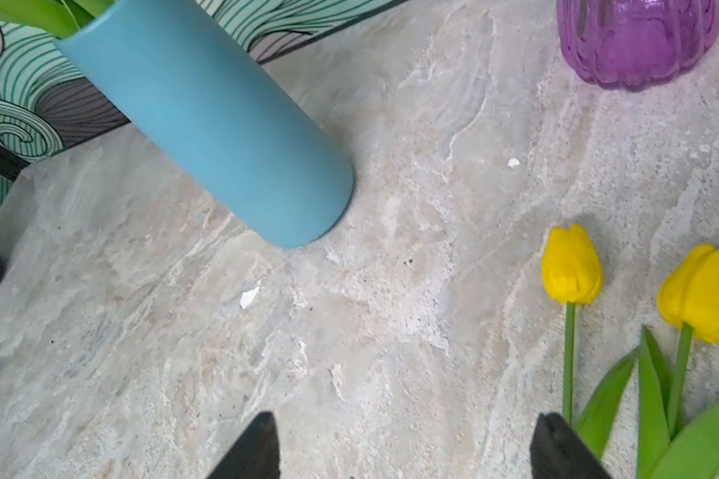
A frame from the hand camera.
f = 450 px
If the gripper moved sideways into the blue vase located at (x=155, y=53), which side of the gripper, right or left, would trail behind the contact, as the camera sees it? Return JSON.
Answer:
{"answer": "right"}
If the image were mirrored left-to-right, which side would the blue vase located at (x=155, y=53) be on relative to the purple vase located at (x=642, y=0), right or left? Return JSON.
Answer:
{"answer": "right"}
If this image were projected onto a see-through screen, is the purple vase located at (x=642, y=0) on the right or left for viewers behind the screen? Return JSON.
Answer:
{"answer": "left"}
